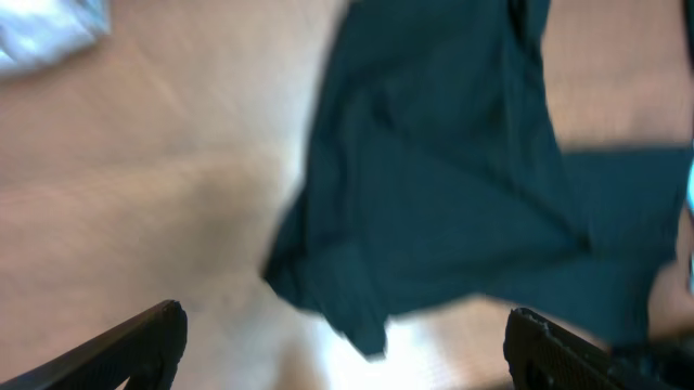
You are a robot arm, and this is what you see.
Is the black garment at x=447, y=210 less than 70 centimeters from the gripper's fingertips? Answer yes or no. yes
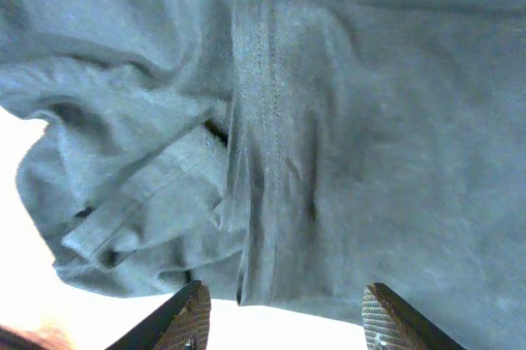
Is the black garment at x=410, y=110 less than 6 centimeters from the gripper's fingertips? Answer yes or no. no
